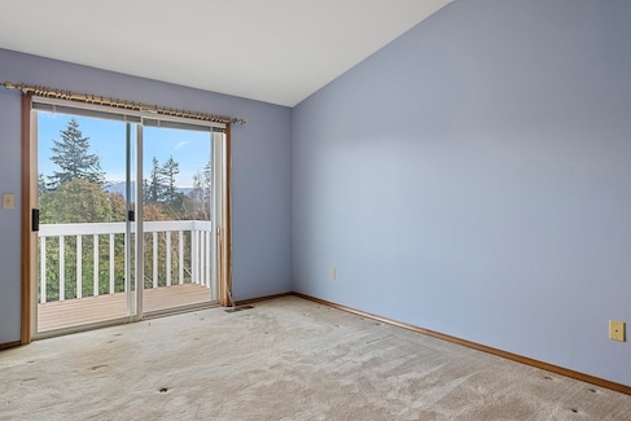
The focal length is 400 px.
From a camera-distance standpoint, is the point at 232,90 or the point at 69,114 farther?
the point at 232,90

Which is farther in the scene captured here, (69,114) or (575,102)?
(69,114)

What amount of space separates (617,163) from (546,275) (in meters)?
0.82

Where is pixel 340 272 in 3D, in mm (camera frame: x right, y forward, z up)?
(251, 4202, -658)

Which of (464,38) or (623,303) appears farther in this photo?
(464,38)

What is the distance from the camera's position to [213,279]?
14.0 feet

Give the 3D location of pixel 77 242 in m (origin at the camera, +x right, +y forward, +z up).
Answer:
(-2.43, 3.88, -0.33)

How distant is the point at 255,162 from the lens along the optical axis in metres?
4.39

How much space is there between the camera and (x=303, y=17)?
311 cm

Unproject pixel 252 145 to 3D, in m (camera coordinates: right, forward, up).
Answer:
(-0.71, 4.35, 0.72)

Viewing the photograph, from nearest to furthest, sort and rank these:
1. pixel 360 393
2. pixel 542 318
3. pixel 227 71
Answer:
pixel 360 393 < pixel 542 318 < pixel 227 71

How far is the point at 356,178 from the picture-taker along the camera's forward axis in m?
4.00

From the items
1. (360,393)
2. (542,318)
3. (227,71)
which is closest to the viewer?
(360,393)

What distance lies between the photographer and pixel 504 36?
9.75 ft

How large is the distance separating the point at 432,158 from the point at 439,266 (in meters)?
0.91

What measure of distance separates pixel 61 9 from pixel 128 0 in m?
0.45

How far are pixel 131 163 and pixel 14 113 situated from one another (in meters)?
0.94

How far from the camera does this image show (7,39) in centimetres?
273

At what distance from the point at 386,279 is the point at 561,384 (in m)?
1.55

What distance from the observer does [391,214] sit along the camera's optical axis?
3713mm

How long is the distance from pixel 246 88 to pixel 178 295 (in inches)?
93.7

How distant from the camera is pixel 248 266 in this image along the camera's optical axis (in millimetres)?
4341

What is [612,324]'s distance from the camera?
8.28 feet
